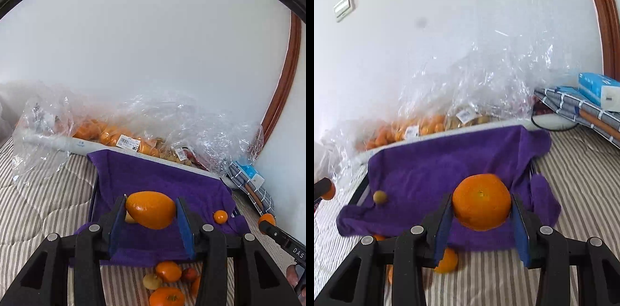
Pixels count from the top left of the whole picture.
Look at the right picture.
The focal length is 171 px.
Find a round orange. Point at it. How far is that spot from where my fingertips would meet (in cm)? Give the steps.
Where the fingertips would meet: pixel (483, 200), depth ≈ 12.9 cm
Round orange: pixel (482, 201), depth ≈ 10.1 cm
Ahead = object depth - fingertip depth = 10.1 - 12.9 = -2.8 cm
Right of the fingertips ≈ -0.1 cm
Down from the fingertips ≈ -0.8 cm
Straight-line distance = sqrt(ahead^2 + right^2 + down^2) = sqrt((-2.8)^2 + (-0.1)^2 + (-0.8)^2) = 2.9 cm
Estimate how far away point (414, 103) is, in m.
0.444
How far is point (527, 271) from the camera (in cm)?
14.6
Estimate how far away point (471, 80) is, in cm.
39.5
